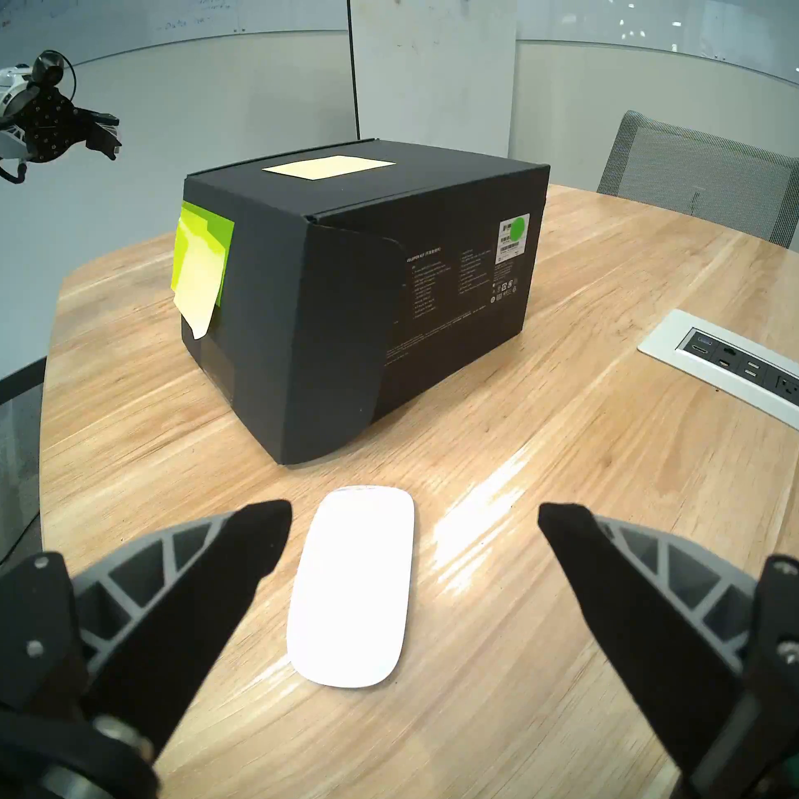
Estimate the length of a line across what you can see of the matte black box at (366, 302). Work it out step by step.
Physical span ≈ 25.9 cm
Endpoints: (218, 299), (526, 306)
Span in pixels = √((526 - 218)² + (306 - 299)²) = 308 px
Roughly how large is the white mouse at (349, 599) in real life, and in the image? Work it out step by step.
Physical span ≈ 10.9 cm
Endpoints: (338, 687), (364, 485)
Span in pixels = √((364 - 338)² + (687 - 485)²) = 204 px
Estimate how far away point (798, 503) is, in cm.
23.1
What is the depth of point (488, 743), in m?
0.151
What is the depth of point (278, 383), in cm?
23.7
